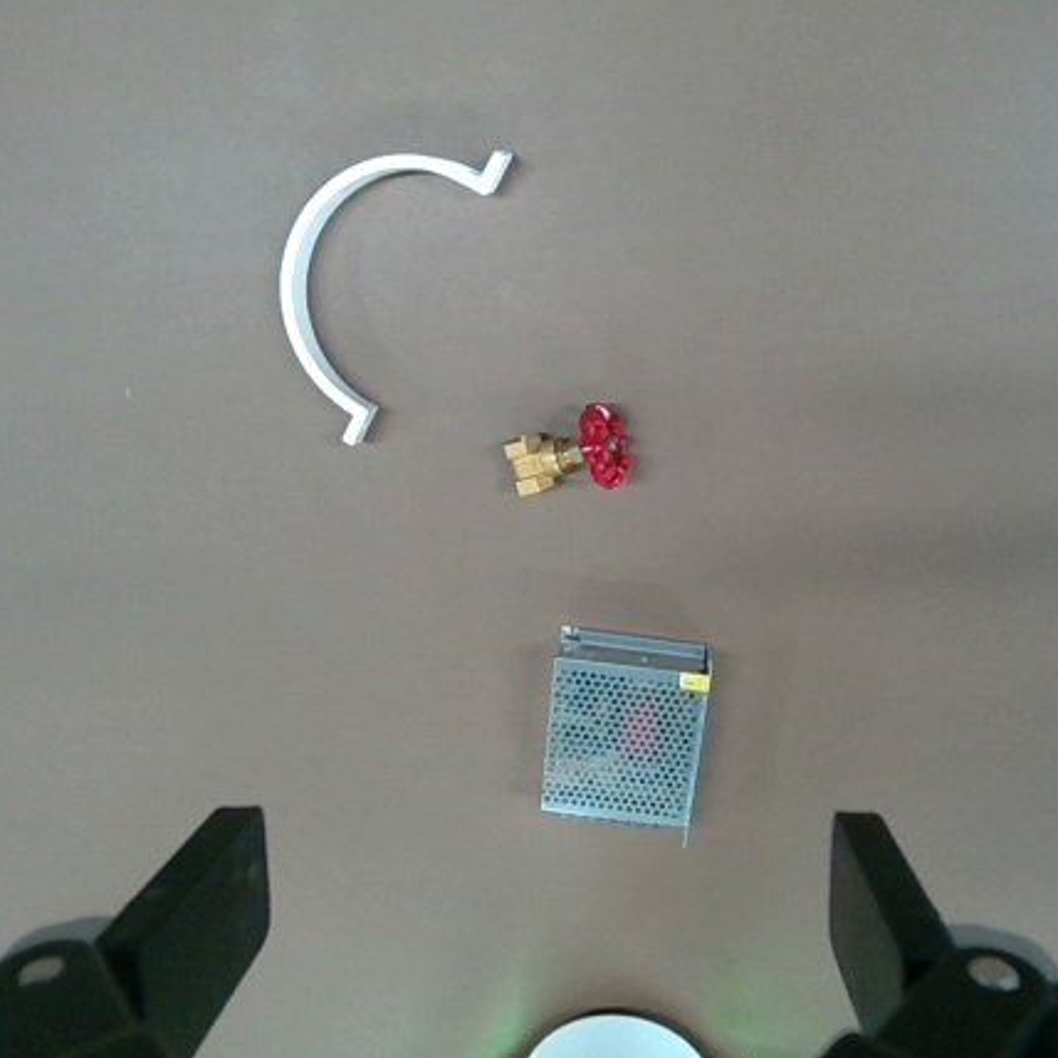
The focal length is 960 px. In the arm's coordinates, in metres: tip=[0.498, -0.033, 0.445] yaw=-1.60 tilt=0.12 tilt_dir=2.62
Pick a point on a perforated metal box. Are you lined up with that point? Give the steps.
Perforated metal box: pixel (631, 695)
Going straight down, the gripper lands at: (633, 460)
Offset right in the picture ≈ -0.003 m
Offset up in the picture ≈ -0.146 m
Picture right, in the arm's axes = (cos(yaw), sin(yaw)) = (cos(-1.60), sin(-1.60)) = (-0.029, -1.000)
Picture up, in the arm's axes = (-sin(yaw), cos(yaw)) = (1.000, -0.029)
Move = offset right · picture right + offset up · picture up = -0.003 · (-0.029, -1.000) + (-0.146) · (1.000, -0.029) = (-0.146, 0.007) m
New position = tip + move = (0.498, -0.033) + (-0.146, 0.007) = (0.352, -0.026) m
Length of the move = √((-0.146)² + 0.007²) = 0.146 m
Lined up (within 0.02 m)? 0.146 ≥ 0.02, so no
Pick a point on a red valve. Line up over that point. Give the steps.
Red valve: pixel (604, 441)
Going straight down, the gripper lands at: (633, 460)
Offset right in the picture ≈ -0.017 m
Offset up in the picture ≈ 0.018 m
Picture right, in the arm's axes = (cos(yaw), sin(yaw)) = (cos(-1.60), sin(-1.60)) = (-0.029, -1.000)
Picture up, in the arm's axes = (-sin(yaw), cos(yaw)) = (1.000, -0.029)
Move = offset right · picture right + offset up · picture up = -0.017 · (-0.029, -1.000) + 0.018 · (1.000, -0.029) = (0.018, 0.016) m
New position = tip + move = (0.498, -0.033) + (0.018, 0.016) = (0.516, -0.017) m
Length of the move = √(0.018² + 0.016²) = 0.024 m
Lined up already (within 0.02 m)? 0.024 ≥ 0.02, so no
